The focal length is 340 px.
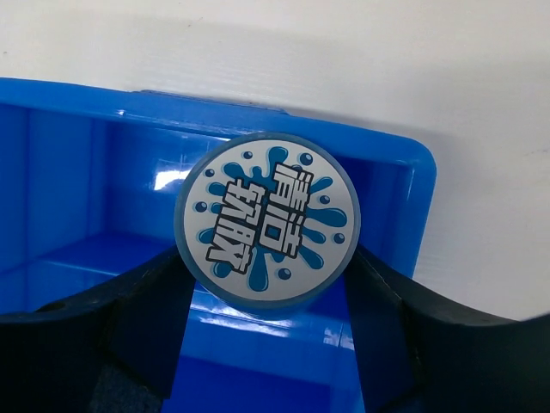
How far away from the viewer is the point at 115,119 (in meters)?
0.14

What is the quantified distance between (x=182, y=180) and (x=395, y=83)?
0.15m

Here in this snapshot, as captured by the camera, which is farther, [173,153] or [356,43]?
[173,153]

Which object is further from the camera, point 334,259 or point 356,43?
point 356,43

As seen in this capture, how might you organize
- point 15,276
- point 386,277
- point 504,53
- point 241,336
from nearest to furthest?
point 386,277 → point 15,276 → point 504,53 → point 241,336

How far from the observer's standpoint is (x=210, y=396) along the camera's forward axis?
218mm

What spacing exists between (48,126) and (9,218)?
49mm

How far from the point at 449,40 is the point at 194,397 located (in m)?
0.27

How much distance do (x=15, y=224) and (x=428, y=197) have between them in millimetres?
190

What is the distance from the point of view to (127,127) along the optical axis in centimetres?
22.2

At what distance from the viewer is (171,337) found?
0.10 m

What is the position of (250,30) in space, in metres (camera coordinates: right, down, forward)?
(-0.020, -0.107, 0.208)

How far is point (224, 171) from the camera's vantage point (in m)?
0.12

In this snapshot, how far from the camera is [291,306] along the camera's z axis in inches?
4.22

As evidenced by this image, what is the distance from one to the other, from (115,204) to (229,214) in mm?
155

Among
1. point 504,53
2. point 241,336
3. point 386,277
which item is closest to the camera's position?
point 386,277

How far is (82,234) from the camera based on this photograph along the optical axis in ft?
0.69

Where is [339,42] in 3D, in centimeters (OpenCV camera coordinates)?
(3.4, -9.8, 20.3)

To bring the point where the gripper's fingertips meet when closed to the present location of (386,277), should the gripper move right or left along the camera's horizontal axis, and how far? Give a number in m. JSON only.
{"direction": "right", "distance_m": 0.036}

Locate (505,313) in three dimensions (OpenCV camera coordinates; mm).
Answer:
(147, 72, 219)

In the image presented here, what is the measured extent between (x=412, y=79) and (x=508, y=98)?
0.187 feet

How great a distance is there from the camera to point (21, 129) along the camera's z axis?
0.16m

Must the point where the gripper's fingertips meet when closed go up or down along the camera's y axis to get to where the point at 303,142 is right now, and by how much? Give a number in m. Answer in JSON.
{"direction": "up", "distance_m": 0.041}

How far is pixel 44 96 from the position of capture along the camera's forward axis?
14.4 centimetres

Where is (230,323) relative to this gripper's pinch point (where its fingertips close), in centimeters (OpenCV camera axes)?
(-3.0, 6.4, 8.3)

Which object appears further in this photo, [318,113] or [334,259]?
[318,113]

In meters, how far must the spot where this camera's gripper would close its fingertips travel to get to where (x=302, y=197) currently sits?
0.04
